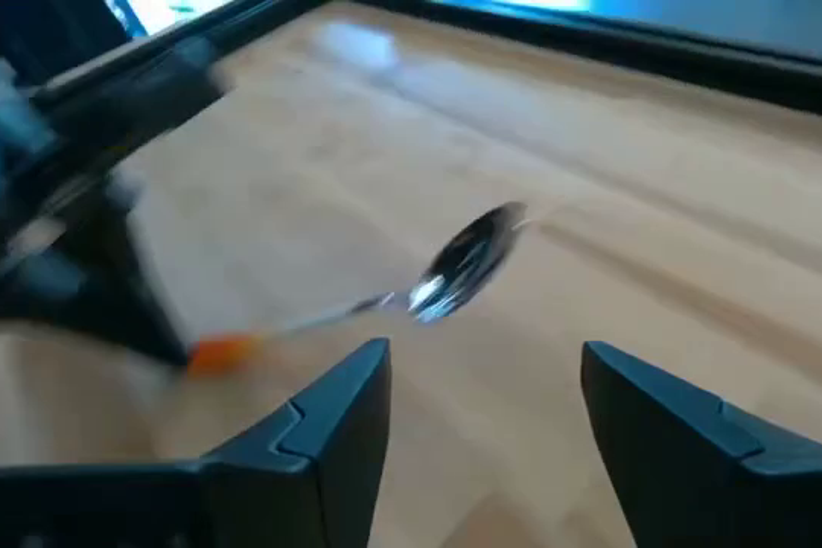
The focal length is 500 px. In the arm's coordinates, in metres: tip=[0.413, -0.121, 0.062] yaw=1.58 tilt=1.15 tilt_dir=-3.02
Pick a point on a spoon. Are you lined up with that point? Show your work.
Spoon: pixel (465, 265)
Spot straight below the gripper: (536, 485)
Gap right in the picture: about -0.021 m
Gap up in the picture: about 0.102 m
Picture right, in the arm's axes = (cos(yaw), sin(yaw)) = (cos(1.58), sin(1.58)) = (-0.009, 1.000)
Picture up, in the arm's axes = (-sin(yaw), cos(yaw)) = (-1.000, -0.009)
Move = gap right * picture right + gap up * picture up = -0.021 * (-0.009, 1.000) + 0.102 * (-1.000, -0.009) = (-0.102, -0.022) m
New position = tip + move = (0.413, -0.121) + (-0.102, -0.022) = (0.311, -0.143) m
Distance to move = sqrt((-0.102)^2 + (-0.022)^2) = 0.104 m
Lined up (within 0.02 m)? 0.104 >= 0.02, so no
